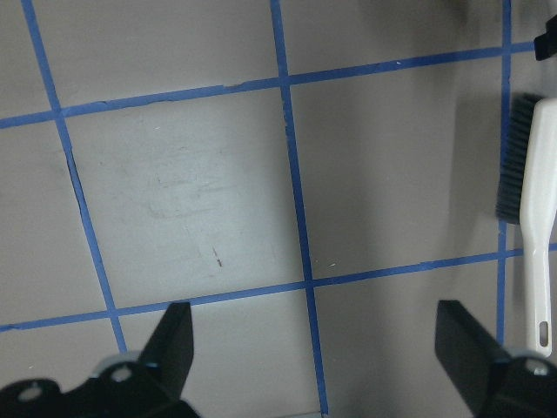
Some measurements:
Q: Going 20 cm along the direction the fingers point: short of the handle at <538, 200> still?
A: yes
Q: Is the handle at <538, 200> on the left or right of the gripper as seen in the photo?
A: right
